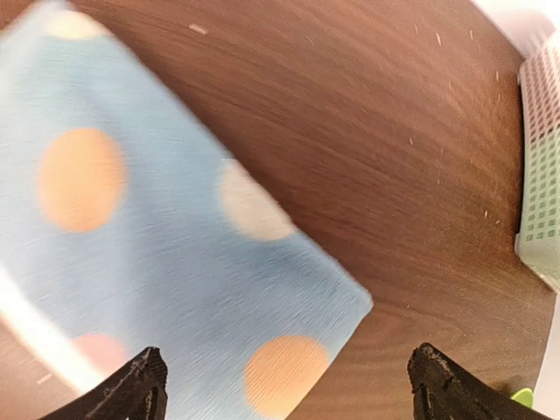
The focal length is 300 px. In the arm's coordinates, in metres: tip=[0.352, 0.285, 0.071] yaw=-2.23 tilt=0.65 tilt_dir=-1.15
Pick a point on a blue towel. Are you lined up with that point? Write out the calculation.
Blue towel: at (143, 240)
Going straight down, the gripper lands at: (258, 336)
Gap right in the picture ≈ -0.051 m
Gap up in the picture ≈ 0.045 m
Picture right, in the arm's axes = (cos(yaw), sin(yaw)) = (cos(-2.23), sin(-2.23)) = (-0.612, -0.790)
Picture up, in the arm's axes = (-sin(yaw), cos(yaw)) = (0.790, -0.612)
Move = gap right * picture right + gap up * picture up = -0.051 * (-0.612, -0.790) + 0.045 * (0.790, -0.612) = (0.067, 0.013) m
Goal = tip + move = (0.352, 0.285) + (0.067, 0.013) = (0.419, 0.298) m
Distance to move = sqrt(0.067^2 + 0.013^2) = 0.068 m
Lined up (within 0.02 m)? 0.068 >= 0.02, so no
